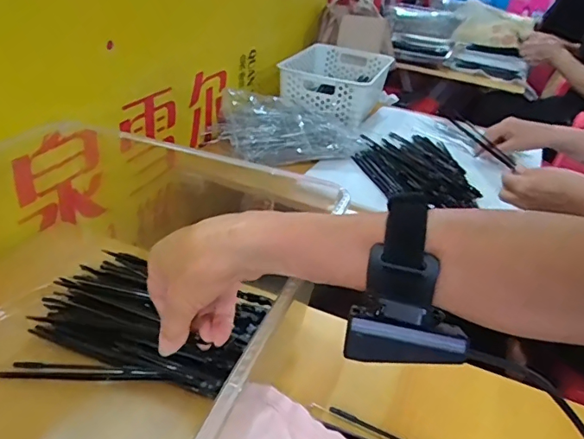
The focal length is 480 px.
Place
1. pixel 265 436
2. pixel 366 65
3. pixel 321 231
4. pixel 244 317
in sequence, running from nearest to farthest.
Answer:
pixel 321 231, pixel 265 436, pixel 244 317, pixel 366 65

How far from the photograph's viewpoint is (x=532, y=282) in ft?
0.744

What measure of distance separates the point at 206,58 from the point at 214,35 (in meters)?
0.049

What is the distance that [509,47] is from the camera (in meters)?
1.675

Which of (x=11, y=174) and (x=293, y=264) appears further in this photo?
(x=11, y=174)

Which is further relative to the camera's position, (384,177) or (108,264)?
(384,177)

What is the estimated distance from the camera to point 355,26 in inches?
51.92

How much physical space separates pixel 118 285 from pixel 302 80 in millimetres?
681

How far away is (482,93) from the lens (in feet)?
4.959

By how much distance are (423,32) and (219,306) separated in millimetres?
1564

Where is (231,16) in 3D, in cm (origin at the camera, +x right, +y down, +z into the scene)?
(-12.5, -42.0, 100.2)

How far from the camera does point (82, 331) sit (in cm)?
41.3

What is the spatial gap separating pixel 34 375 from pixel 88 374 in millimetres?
41

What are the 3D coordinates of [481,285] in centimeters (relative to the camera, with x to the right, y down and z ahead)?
(9.3, 3.3, 23.8)

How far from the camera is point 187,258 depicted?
0.949 ft

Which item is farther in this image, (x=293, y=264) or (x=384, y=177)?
(x=384, y=177)

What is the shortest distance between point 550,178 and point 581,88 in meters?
1.021

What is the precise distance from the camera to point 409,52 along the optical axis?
147.2 cm

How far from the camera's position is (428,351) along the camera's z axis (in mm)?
280

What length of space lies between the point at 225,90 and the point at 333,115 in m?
0.247

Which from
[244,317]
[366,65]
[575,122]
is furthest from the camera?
[575,122]

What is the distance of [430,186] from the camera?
0.774 metres

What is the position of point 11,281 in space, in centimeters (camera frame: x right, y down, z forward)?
(-27.5, 6.1, 47.4)
